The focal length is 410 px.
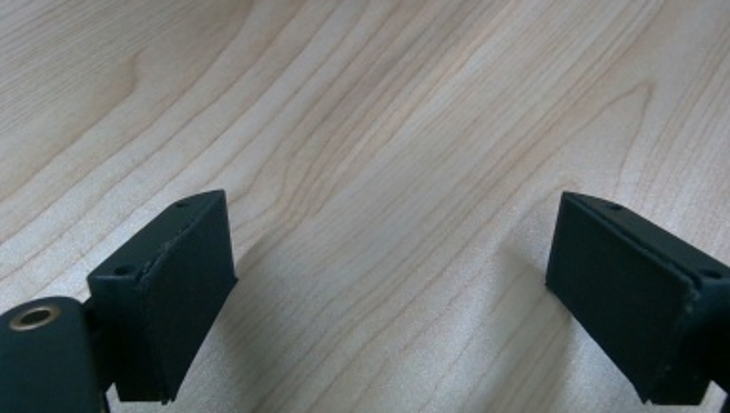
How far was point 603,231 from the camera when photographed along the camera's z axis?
0.075 metres

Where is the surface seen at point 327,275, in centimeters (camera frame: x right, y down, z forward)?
(-0.9, 1.7, 10.2)

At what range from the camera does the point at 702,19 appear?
0.478ft

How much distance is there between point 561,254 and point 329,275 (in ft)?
0.173

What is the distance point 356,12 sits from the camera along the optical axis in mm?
144

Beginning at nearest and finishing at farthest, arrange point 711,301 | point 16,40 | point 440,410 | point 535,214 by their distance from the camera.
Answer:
1. point 711,301
2. point 440,410
3. point 535,214
4. point 16,40

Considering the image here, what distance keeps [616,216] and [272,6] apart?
0.127 meters

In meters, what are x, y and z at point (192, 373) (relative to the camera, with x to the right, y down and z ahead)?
(-0.039, 0.038, 0.092)

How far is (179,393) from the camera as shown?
9.0 centimetres

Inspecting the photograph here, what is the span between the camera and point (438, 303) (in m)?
0.100

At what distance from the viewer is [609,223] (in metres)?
0.075

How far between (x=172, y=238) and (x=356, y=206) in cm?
5.2

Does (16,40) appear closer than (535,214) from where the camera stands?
No

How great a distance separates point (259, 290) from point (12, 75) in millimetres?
111

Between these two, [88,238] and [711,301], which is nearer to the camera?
[711,301]

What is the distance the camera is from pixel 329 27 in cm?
14.0

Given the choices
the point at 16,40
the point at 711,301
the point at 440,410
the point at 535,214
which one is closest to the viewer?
the point at 711,301

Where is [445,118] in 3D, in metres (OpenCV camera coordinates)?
(0.024, -0.026, 0.124)

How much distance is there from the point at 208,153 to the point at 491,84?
0.290ft

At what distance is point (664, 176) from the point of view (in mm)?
116

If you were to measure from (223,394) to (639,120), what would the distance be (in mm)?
137

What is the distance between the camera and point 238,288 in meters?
0.100

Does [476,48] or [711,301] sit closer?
[711,301]
